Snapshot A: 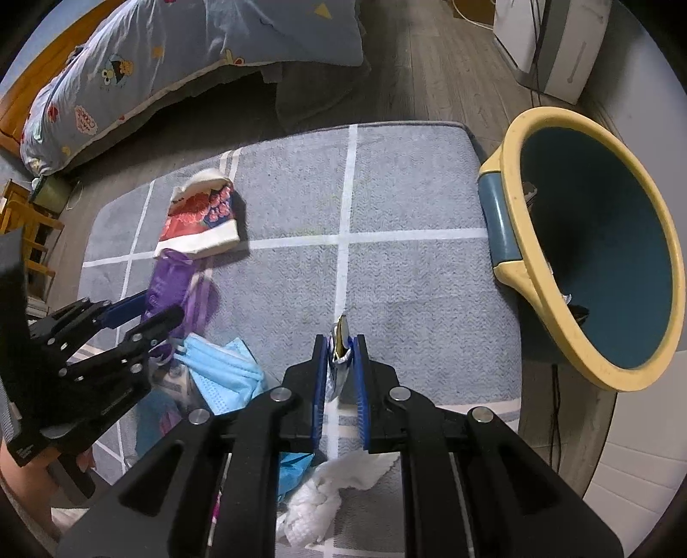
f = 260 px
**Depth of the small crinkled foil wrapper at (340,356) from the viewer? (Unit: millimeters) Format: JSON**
{"estimate_mm": 116}

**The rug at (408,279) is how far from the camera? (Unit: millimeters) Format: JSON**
{"estimate_mm": 169}

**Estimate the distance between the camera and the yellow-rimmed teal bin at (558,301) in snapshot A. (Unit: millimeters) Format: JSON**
{"estimate_mm": 113}

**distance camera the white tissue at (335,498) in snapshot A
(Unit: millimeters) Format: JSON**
{"estimate_mm": 125}

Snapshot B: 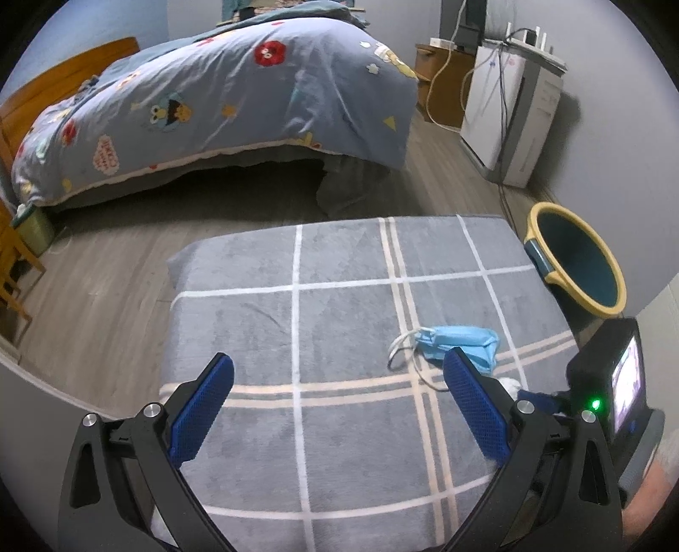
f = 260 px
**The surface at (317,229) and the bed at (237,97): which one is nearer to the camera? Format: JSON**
{"estimate": "surface at (317,229)"}

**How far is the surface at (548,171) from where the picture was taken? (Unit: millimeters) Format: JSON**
{"estimate_mm": 781}

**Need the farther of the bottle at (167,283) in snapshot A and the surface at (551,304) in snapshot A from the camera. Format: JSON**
{"estimate": "bottle at (167,283) in snapshot A"}

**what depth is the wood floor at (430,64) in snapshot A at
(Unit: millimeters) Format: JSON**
{"estimate_mm": 546}

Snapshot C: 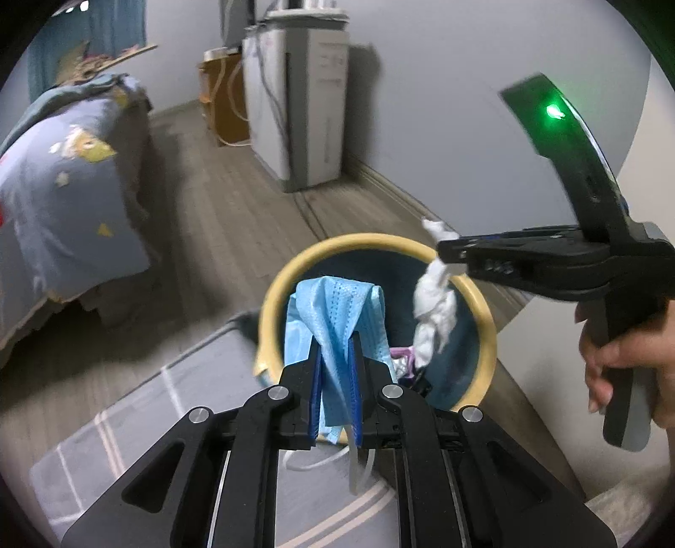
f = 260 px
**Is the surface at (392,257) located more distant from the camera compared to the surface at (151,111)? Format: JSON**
{"estimate": false}

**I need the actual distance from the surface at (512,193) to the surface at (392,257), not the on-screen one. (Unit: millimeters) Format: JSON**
{"estimate_mm": 369}

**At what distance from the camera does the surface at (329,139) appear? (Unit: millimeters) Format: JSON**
{"estimate_mm": 794}

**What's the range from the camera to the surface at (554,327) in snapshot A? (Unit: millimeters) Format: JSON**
{"estimate_mm": 114}

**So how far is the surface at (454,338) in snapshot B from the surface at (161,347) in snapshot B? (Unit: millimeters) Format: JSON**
{"estimate_mm": 578}

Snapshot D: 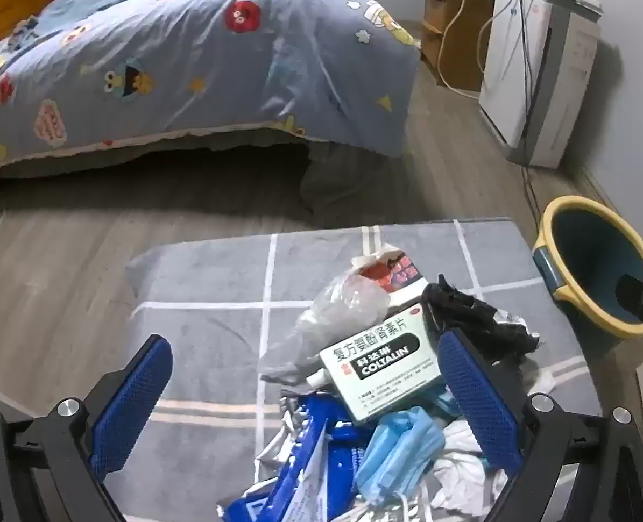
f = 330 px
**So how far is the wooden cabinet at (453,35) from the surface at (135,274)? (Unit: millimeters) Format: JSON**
{"estimate_mm": 1551}

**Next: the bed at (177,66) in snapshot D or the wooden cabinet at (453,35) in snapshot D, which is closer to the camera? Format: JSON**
{"estimate": "bed"}

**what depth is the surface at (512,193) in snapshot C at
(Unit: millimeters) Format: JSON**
{"estimate_mm": 461}

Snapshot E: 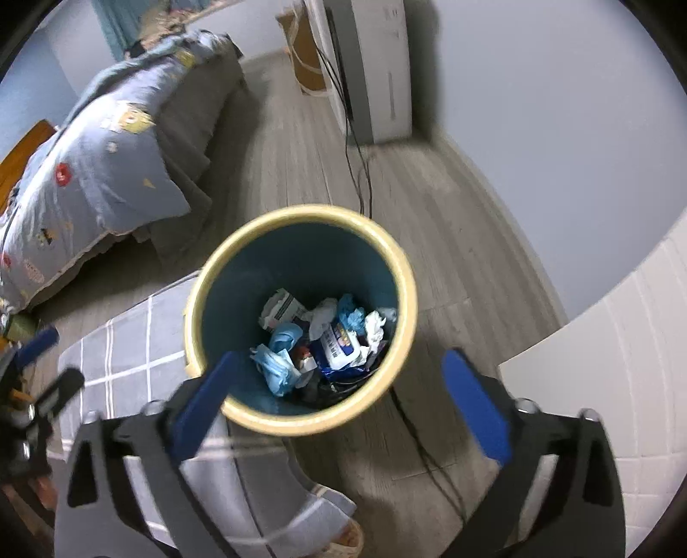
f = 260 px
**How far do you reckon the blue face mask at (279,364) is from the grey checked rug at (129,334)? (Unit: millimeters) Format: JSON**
{"estimate_mm": 263}

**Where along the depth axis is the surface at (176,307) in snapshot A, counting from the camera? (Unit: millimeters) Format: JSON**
{"estimate_mm": 170}

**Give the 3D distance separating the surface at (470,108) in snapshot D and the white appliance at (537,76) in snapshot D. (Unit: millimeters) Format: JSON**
{"estimate_mm": 518}

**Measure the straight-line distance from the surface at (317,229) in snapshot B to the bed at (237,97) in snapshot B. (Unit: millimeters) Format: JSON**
{"estimate_mm": 452}

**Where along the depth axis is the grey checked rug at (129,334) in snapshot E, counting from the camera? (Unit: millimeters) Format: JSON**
{"estimate_mm": 322}

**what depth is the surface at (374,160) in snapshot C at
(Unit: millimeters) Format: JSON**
{"estimate_mm": 823}

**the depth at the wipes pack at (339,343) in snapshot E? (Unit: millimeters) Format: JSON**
{"estimate_mm": 435}

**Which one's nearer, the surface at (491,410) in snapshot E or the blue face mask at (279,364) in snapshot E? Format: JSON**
{"estimate": "surface at (491,410) in snapshot E"}

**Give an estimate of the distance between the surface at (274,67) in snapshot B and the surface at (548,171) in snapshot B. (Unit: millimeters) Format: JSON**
{"estimate_mm": 1097}

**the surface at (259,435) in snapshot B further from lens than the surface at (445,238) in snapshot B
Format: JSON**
{"estimate": false}

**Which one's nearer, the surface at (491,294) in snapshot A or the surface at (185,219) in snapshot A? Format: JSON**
{"estimate": "surface at (491,294) in snapshot A"}

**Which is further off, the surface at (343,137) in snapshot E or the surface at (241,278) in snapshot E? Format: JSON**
{"estimate": "surface at (343,137) in snapshot E"}

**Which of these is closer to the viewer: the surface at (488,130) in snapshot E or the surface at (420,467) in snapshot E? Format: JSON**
{"estimate": "surface at (420,467) in snapshot E"}

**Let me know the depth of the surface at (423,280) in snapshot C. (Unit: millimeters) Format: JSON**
{"estimate_mm": 212}

